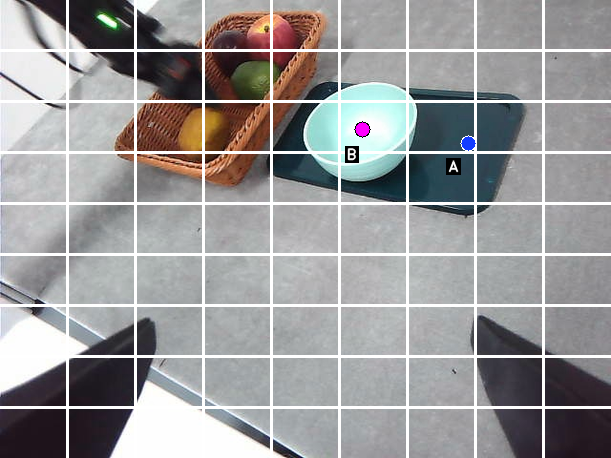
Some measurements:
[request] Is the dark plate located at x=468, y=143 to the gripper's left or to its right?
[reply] Right.
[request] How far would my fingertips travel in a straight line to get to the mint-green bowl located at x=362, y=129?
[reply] Around 16.2 inches.
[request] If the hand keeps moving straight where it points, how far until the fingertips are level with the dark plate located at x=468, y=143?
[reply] Around 14.2 inches.
